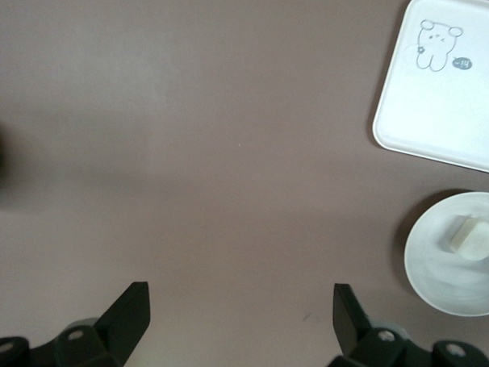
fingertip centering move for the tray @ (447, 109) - 285mm right, 145mm up
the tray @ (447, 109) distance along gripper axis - 307mm
